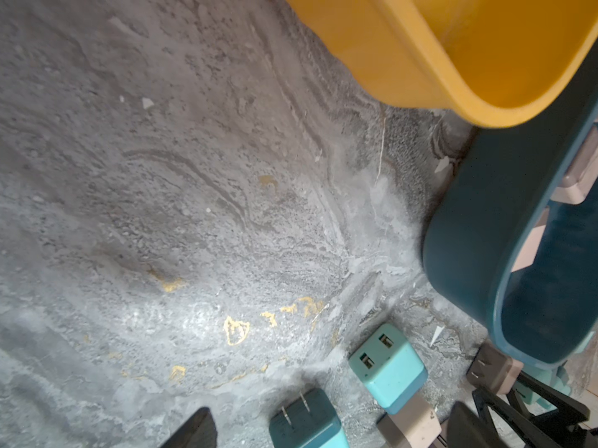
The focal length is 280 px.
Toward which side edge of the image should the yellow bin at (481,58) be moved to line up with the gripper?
Left.
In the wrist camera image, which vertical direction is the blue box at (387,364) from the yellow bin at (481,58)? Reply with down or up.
Down.
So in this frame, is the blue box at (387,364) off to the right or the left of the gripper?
Right.
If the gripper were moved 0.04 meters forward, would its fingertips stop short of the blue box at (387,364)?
Yep.
